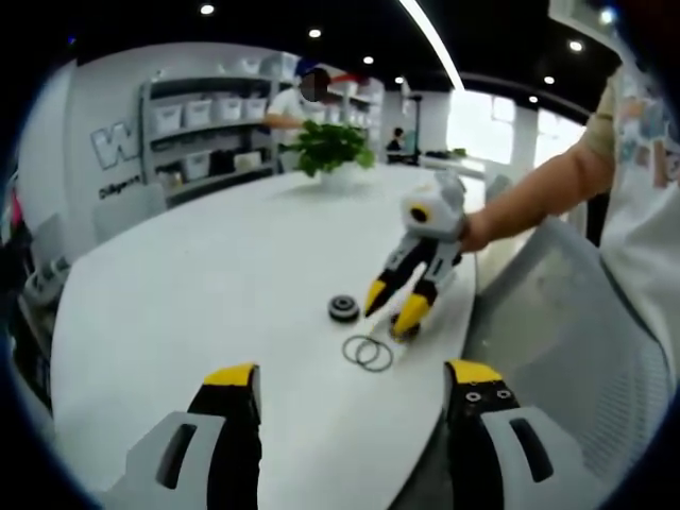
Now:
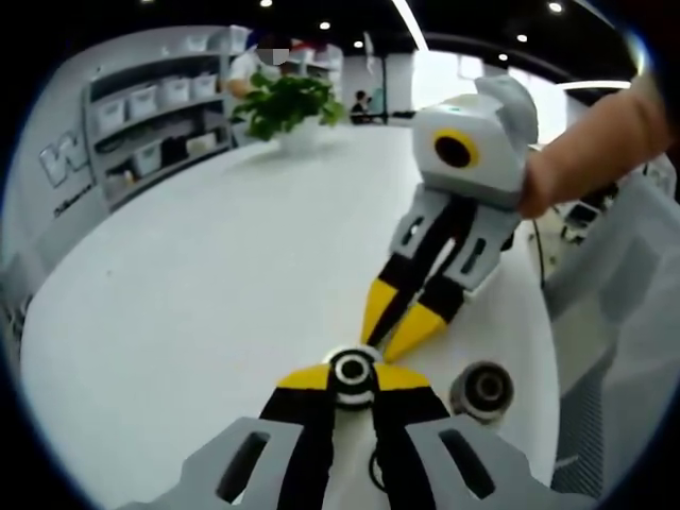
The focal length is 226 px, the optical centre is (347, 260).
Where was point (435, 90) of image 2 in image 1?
[468, 132]
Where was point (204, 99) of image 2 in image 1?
[254, 120]
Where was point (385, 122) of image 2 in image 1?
[416, 163]
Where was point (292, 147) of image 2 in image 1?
[331, 184]
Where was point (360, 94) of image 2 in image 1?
[398, 130]
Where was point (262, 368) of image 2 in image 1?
[302, 303]
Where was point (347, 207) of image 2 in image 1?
[362, 236]
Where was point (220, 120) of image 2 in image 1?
[266, 142]
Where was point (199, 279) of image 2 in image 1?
[267, 263]
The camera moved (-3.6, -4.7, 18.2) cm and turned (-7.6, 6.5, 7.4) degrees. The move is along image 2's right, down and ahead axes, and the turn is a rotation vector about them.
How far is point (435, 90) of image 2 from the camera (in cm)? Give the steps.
Match in image 1: (468, 132)
Lens distortion: too large to triangulate
Depth by eye ≈ 344.6 cm
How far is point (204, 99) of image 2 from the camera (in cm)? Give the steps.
Match in image 1: (254, 120)
Lens distortion: too large to triangulate
Depth by eye ≈ 133.7 cm
